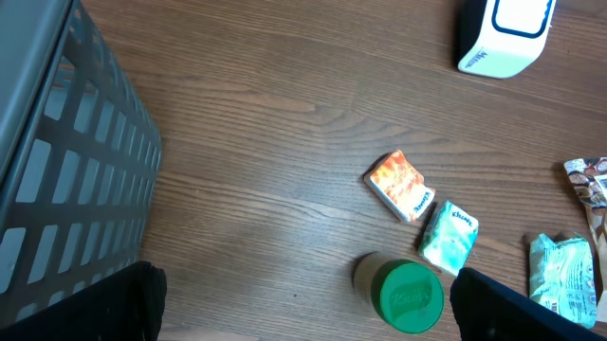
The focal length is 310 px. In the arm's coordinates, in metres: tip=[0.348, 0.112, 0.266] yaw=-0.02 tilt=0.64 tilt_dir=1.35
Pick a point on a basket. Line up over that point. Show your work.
Basket: at (57, 170)
Going straight down, the gripper lands at: (268, 237)
Offset right in the image ~ -0.105 m
Offset up in the image ~ 0.039 m
Image right, in the arm's axes = (cos(yaw), sin(yaw)) = (cos(-0.02), sin(-0.02)) = (1.000, -0.020)
Image up, in the arm's axes = (-sin(yaw), cos(yaw)) = (0.020, 1.000)
Move = offset right * image right + offset up * image up = -0.105 * (1.000, -0.020) + 0.039 * (0.020, 1.000) = (-0.104, 0.041) m
Goal = tip + move = (0.348, 0.112) + (-0.104, 0.041) = (0.244, 0.153) m
Distance to move = sqrt((-0.104)**2 + 0.041**2) = 0.112 m
Lined up before moving (within 0.02 m)? 0.112 >= 0.02, so no
